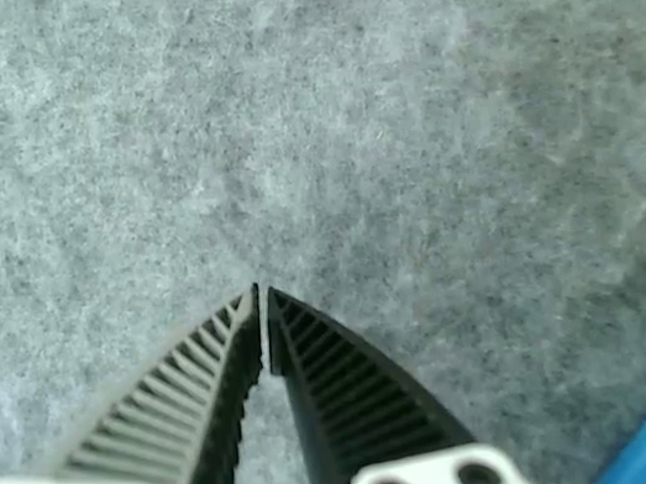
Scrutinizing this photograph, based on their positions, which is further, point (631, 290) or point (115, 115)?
point (115, 115)

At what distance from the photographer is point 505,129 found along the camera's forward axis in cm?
14.4

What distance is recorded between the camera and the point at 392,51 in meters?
0.15

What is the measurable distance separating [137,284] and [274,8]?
89mm

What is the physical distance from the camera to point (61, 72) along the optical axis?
17.0 cm

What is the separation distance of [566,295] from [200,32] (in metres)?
0.12

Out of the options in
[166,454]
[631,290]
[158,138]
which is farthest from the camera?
[158,138]

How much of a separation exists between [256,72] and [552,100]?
80mm

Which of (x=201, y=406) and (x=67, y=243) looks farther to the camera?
(x=67, y=243)

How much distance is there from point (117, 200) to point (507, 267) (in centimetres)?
11.2

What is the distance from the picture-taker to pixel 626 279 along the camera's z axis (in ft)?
0.45

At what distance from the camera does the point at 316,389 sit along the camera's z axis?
9.8 cm

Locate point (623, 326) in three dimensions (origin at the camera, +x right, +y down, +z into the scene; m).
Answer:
(0.073, 0.020, 0.137)

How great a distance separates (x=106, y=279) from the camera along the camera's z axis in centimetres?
16.6

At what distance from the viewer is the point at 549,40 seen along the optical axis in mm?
142

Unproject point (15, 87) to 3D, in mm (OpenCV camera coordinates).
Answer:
(-96, -49, 174)

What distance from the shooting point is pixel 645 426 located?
13.2 centimetres

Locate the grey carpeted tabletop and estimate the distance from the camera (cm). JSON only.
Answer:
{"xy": [418, 120], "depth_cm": 14.8}
